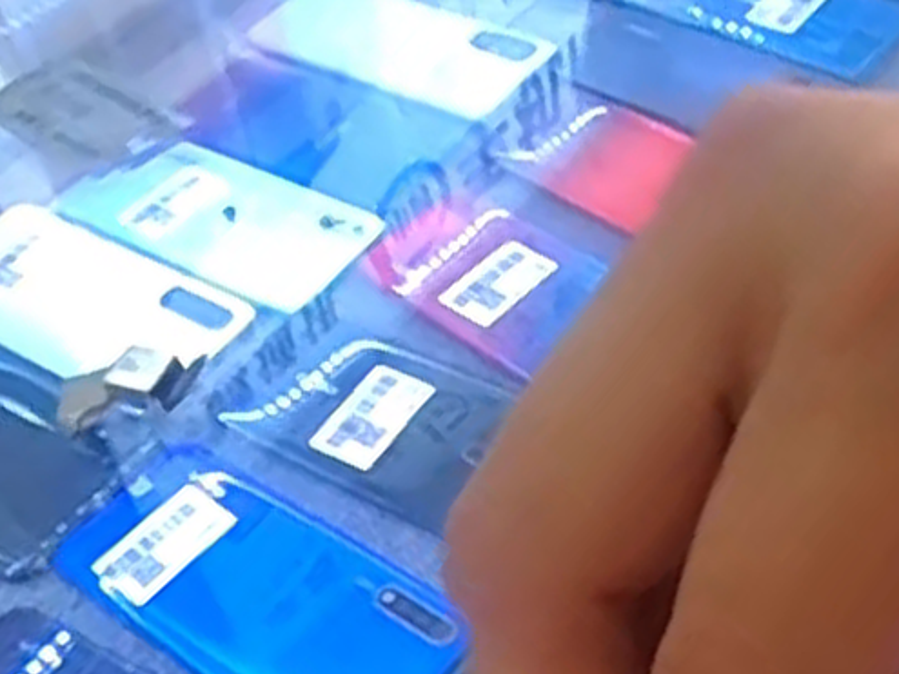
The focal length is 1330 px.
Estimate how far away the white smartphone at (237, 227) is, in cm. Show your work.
Opposite edges: (81, 181), (333, 279)
Real size across the view ≈ 13.2 cm
Size in pixels = √((333 − 81)² + (279 − 181)²) = 270 px
Distance = focal length × real size / size in pixels = 1330 × 13.2 / 270 = 65.0 cm
